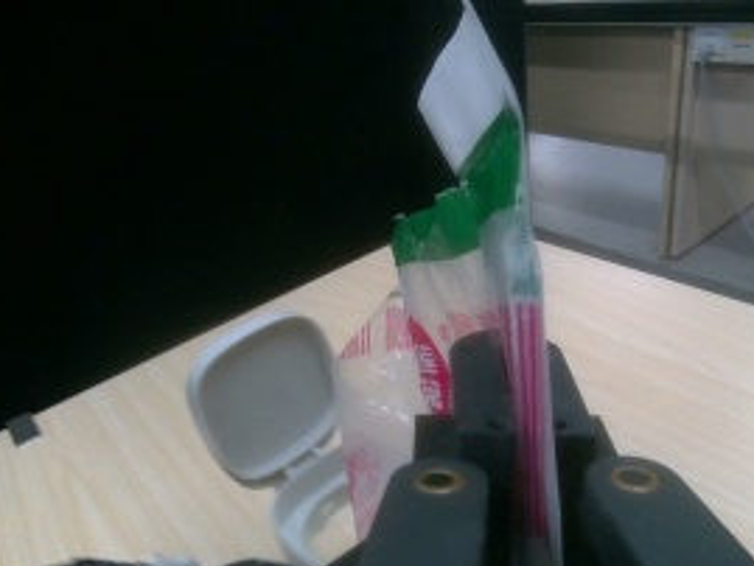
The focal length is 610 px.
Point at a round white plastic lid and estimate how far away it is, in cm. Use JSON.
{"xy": [259, 382], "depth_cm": 29.3}
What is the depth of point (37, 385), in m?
1.064
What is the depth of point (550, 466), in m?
0.076
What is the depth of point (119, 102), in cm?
96.2
